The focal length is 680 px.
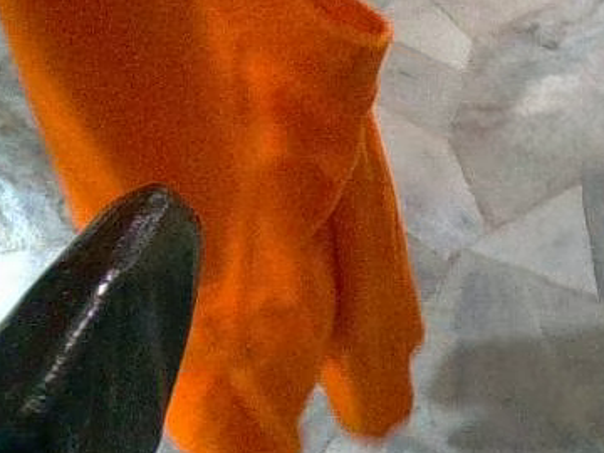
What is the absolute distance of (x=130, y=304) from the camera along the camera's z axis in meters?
0.076

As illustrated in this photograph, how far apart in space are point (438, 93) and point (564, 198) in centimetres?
24.8

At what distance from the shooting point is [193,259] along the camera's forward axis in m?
0.100

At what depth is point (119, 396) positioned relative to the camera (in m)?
0.073

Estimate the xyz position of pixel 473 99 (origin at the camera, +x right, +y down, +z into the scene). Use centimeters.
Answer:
(25.5, -18.6, 97.7)

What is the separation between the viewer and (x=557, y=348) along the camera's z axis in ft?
2.547

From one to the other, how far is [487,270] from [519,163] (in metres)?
0.173

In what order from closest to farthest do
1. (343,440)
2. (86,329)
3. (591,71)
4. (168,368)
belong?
(86,329), (168,368), (343,440), (591,71)

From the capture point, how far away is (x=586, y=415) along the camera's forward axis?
28.96 inches

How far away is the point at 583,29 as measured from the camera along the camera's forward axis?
1.024m

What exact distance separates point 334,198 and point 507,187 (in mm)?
736

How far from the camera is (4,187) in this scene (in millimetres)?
991

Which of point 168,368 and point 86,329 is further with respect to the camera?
point 168,368

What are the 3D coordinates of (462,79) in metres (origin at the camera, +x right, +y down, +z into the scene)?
(0.243, -0.220, 0.999)

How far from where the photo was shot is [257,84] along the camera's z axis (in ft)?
0.564

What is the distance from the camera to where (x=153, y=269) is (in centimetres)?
8.3

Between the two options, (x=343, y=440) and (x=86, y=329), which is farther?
(x=343, y=440)

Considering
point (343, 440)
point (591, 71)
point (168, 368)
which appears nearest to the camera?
point (168, 368)

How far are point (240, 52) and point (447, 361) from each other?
68.0cm

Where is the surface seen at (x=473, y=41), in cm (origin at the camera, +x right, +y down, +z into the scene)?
(27.1, -29.0, 103.9)

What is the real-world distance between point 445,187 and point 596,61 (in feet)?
1.080

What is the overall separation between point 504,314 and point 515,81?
378 millimetres

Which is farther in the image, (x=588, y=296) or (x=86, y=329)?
(x=588, y=296)
